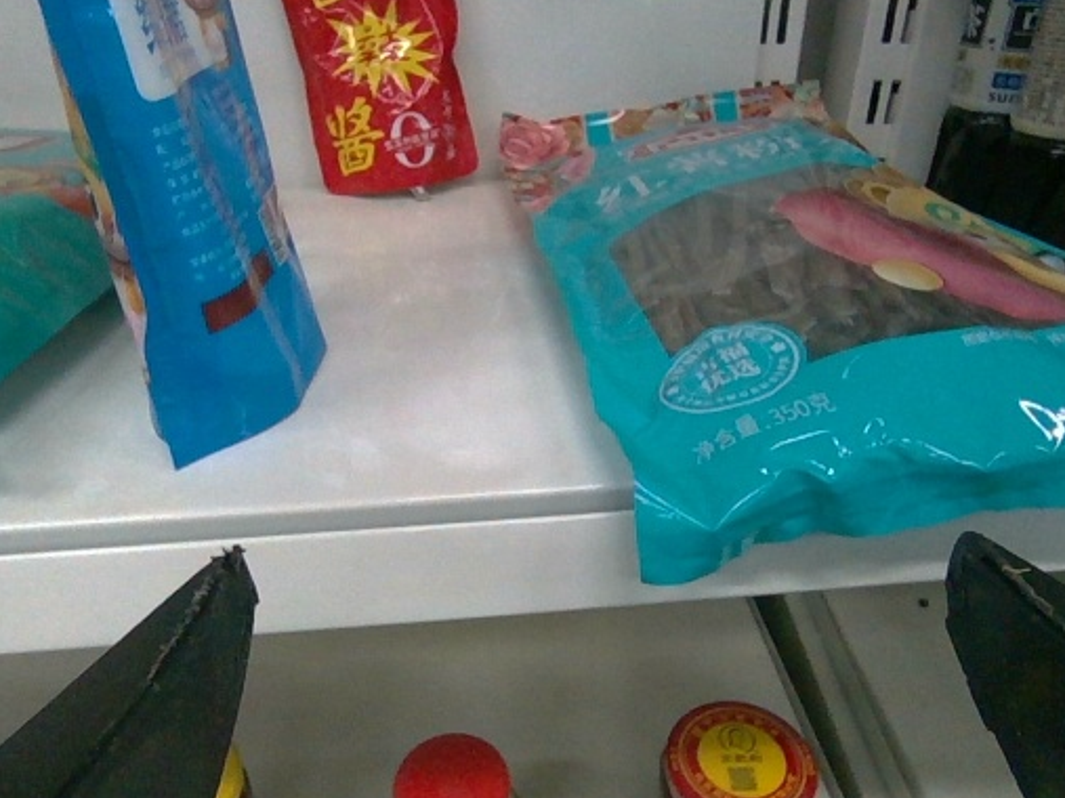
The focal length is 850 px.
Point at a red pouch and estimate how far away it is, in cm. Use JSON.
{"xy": [370, 55], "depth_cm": 47.5}
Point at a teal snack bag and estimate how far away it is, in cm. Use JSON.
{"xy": [837, 339], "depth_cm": 24.6}
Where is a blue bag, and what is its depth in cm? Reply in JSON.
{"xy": [173, 150], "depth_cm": 22.1}
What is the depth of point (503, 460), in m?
0.259
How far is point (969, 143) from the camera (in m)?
0.491
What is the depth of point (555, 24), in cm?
49.4
